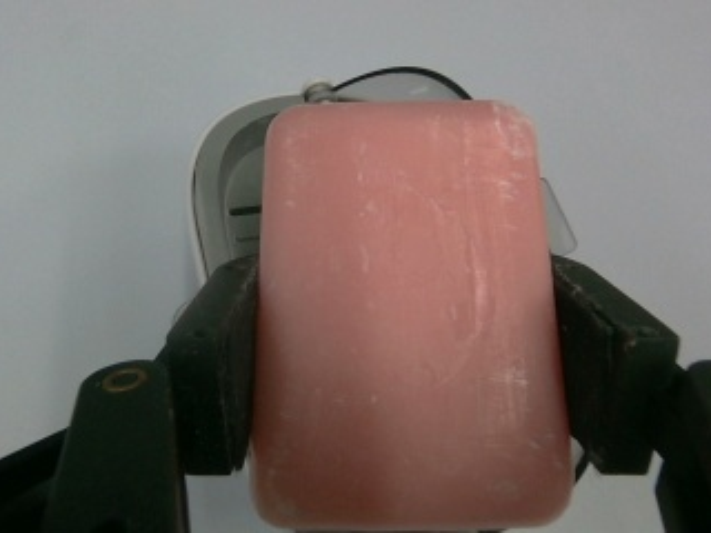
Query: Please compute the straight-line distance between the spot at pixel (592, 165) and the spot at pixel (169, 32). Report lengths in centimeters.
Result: 19.0 cm
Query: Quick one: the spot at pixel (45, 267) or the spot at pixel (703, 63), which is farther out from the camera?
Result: The spot at pixel (703, 63)
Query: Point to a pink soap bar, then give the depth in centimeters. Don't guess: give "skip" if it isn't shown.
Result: (412, 312), 8.0 cm
